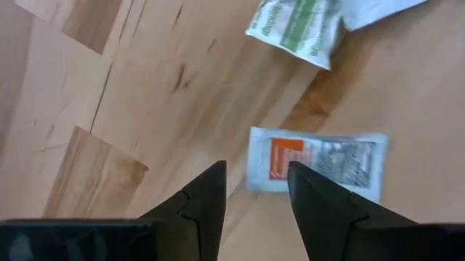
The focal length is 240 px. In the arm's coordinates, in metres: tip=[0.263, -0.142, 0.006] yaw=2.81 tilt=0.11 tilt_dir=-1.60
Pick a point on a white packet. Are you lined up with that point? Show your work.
White packet: pixel (344, 156)
Where the gripper would land: (254, 165)
Error right in the image ≈ 0.044 m
Error up in the image ≈ 0.005 m
Image right, in the arm's axes = (cos(yaw), sin(yaw)) = (cos(2.81), sin(2.81)) = (-0.946, 0.326)
Image up, in the arm's axes = (-sin(yaw), cos(yaw)) = (-0.326, -0.946)
Move = error right · image right + error up · image up = 0.044 · (-0.946, 0.326) + 0.005 · (-0.326, -0.946) = (-0.043, 0.010) m
Goal = tip + move = (0.263, -0.142) + (-0.043, 0.010) = (0.220, -0.132) m
Distance to move = √((-0.043)² + 0.010²) = 0.044 m
Lined up (within 0.02 m)? 0.044 ≥ 0.02, so no
